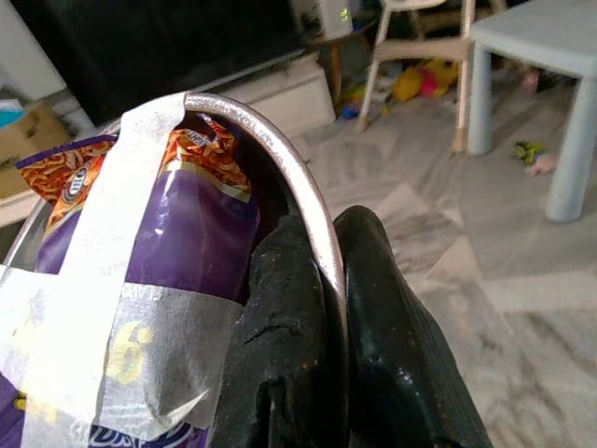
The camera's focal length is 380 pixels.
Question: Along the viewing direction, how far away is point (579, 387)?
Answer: It's roughly 74.1 cm from the lens.

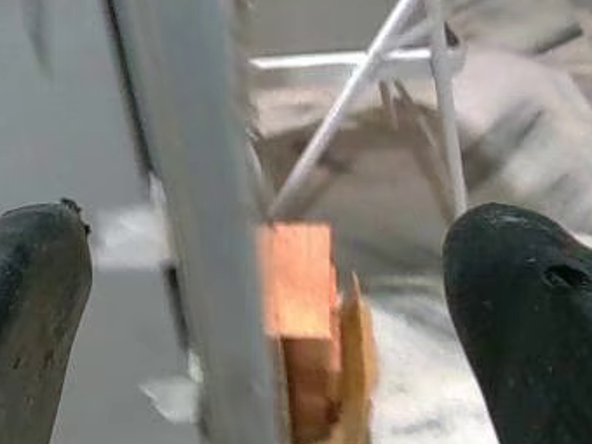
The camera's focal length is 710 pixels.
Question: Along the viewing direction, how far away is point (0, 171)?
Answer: It's roughly 26.5 cm from the lens.

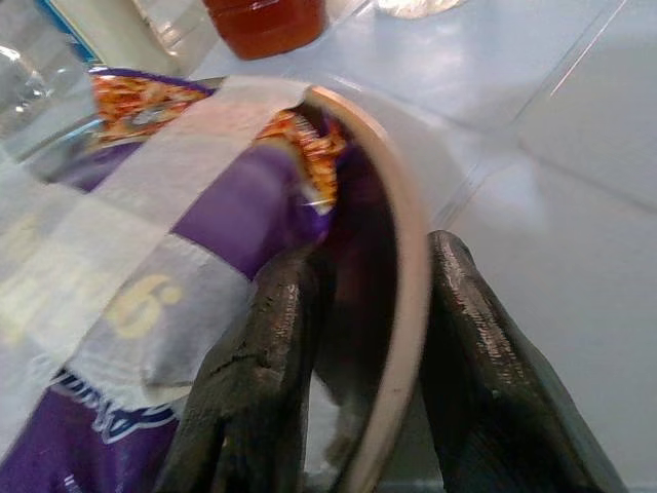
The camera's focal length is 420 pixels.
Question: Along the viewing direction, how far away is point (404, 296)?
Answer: It's roughly 7.4 cm from the lens.

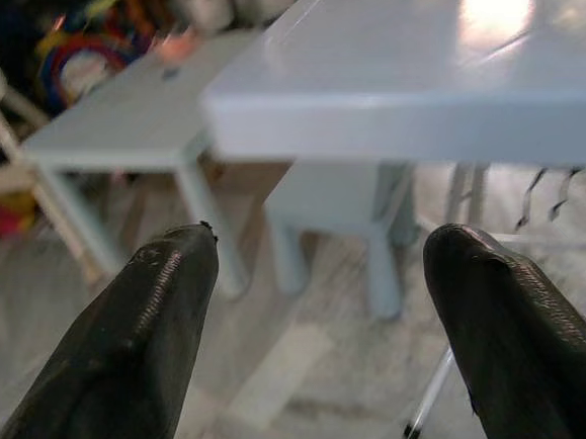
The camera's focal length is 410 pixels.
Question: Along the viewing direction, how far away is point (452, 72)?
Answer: It's roughly 23.9 cm from the lens.

